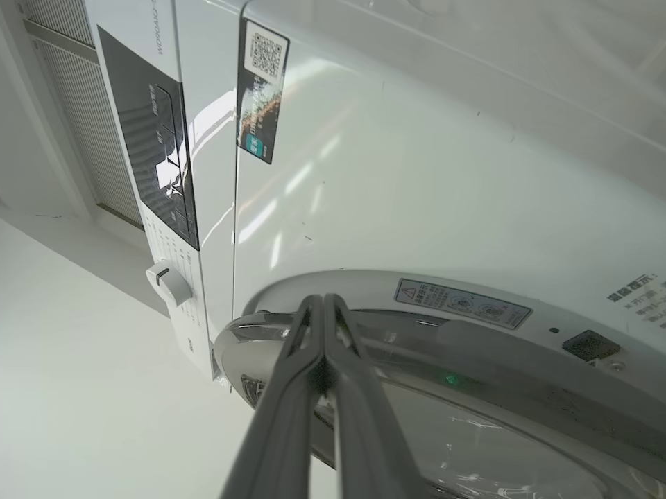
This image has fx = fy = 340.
depth from camera for the point at x=325, y=101
No need to be exact.
Answer: 15 cm or so.
From where this photo was taken, how far away is the point at x=411, y=233? No need to be exact.
Answer: The point at x=411, y=233 sits about 18 cm away.
Depth of the point at x=508, y=204 from the viewer? No need to be exact.
Answer: Roughly 14 cm.
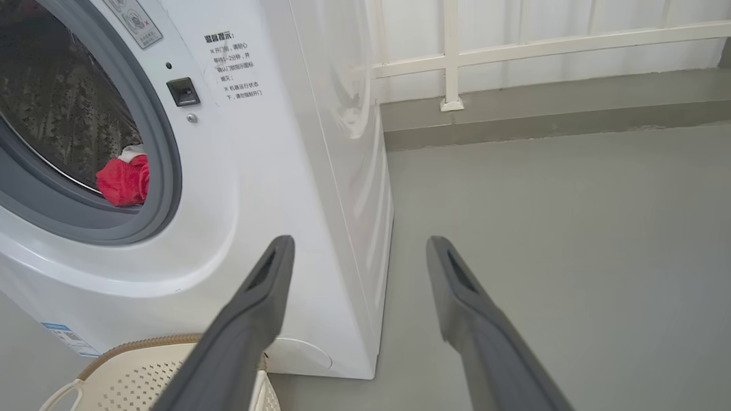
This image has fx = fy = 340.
depth from camera for the point at x=498, y=249
No need to be exact.
Answer: 68 cm or so.
From where this photo was taken, how far away is the point at x=110, y=354? No need to be exact.
Answer: The point at x=110, y=354 sits about 47 cm away.
Depth of the point at x=406, y=202 from the viewer? No need to be exact.
Answer: Roughly 85 cm.
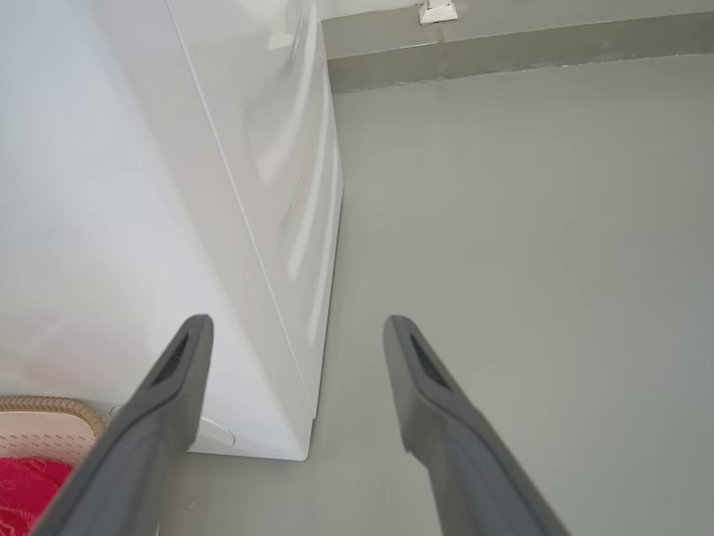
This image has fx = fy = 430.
depth from camera for the point at x=308, y=442
No need to be exact.
Answer: 39 cm or so.
From where this photo was taken, how far away is the point at x=705, y=32? No need to be exact.
Answer: The point at x=705, y=32 sits about 78 cm away.
Depth of the point at x=262, y=158 from the viewer? No need to be exact.
Answer: Roughly 26 cm.
